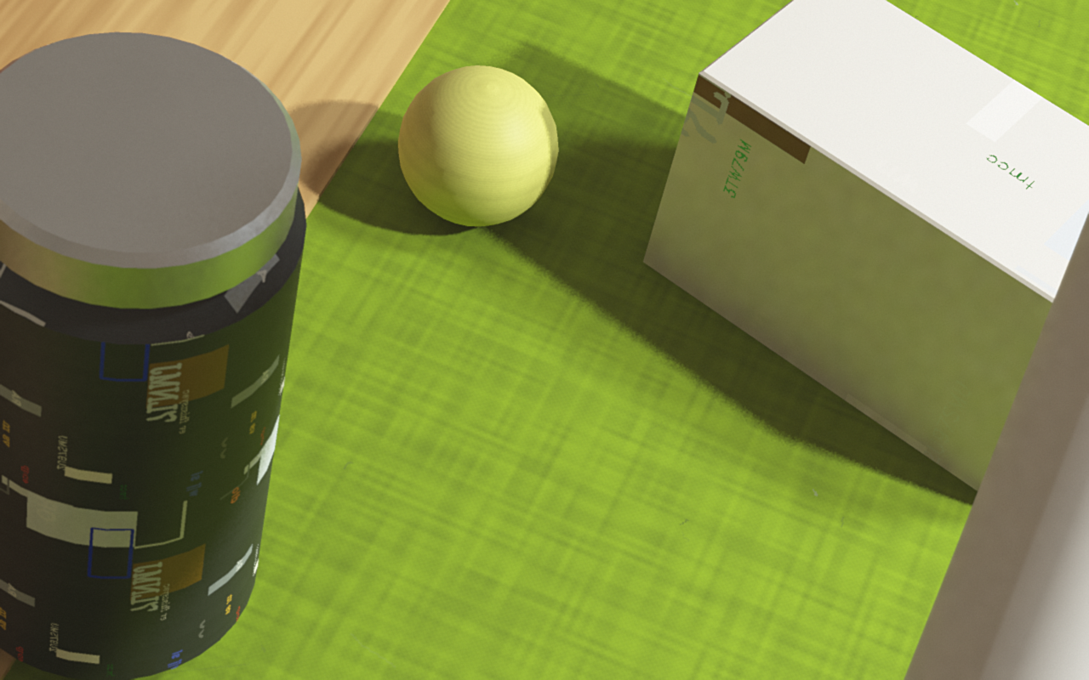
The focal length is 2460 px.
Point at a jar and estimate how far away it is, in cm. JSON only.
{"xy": [139, 347], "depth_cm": 46.0}
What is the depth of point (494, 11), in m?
0.728
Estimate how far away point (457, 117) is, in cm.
63.7
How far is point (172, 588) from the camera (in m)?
0.523
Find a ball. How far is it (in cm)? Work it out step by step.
Location: (478, 145)
Endpoints: (437, 213), (519, 77)
Size in pixels = √((519 - 437)² + (213 - 77)²) = 159 px
True size ≈ 4.2 cm
Distance from the camera = focal length · true size / size in pixels = 2460 · 4.2 / 159 = 65.0 cm
